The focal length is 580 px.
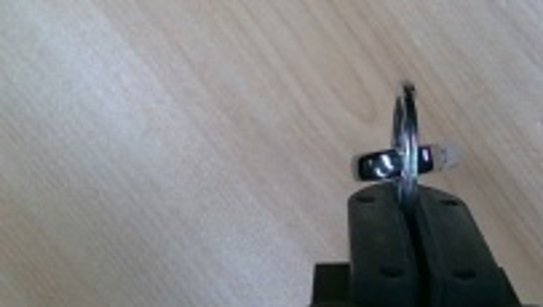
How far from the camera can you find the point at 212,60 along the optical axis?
186 mm

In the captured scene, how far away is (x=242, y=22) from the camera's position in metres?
0.184

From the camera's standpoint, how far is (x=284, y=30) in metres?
0.182

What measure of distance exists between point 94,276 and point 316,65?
9.7 centimetres

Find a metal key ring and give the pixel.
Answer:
(405,140)

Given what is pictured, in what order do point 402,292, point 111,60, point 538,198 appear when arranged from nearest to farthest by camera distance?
point 402,292, point 538,198, point 111,60

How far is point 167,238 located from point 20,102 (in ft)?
0.206

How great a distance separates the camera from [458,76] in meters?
0.171

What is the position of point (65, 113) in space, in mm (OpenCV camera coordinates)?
(-63, -12, 195)

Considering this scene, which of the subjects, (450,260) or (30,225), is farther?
(30,225)

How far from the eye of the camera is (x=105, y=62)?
7.56 inches

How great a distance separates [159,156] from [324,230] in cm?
5.7

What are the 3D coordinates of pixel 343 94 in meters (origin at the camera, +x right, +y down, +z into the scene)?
(0.022, -0.018, 0.178)

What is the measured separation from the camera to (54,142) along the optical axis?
0.195m

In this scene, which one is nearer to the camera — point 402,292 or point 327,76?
point 402,292

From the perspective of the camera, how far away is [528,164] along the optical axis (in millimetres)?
167

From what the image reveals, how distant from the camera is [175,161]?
188 millimetres

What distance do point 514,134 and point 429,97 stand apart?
0.028m
